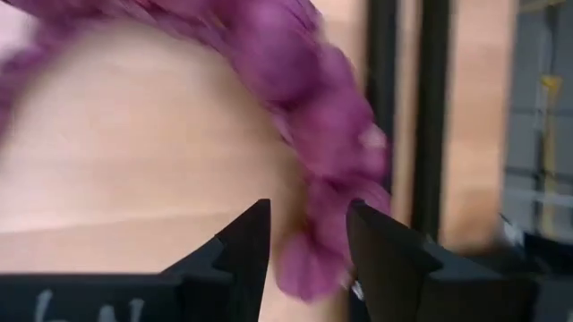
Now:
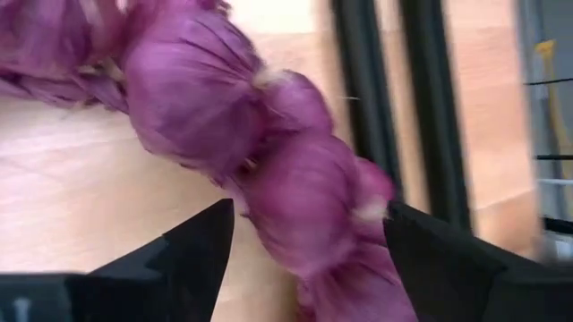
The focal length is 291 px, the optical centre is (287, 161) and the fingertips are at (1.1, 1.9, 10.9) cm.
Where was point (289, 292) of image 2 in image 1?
[301, 205]
